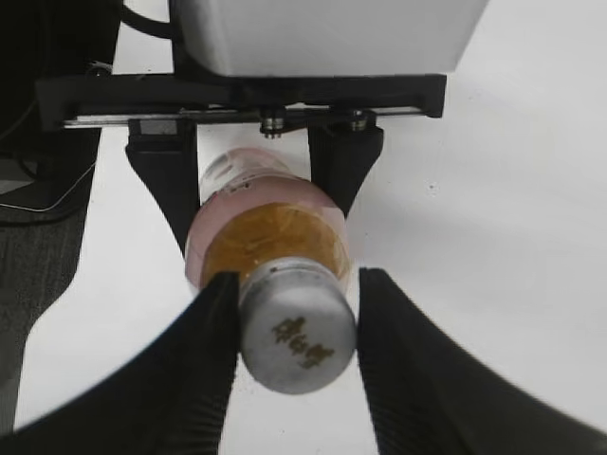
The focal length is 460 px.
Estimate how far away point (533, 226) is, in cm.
35.3
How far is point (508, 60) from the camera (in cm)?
32.1
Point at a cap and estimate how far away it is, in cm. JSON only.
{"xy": [298, 322], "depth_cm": 10.7}
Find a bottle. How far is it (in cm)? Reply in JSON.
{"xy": [266, 225], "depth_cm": 14.3}
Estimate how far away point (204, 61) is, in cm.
10.2
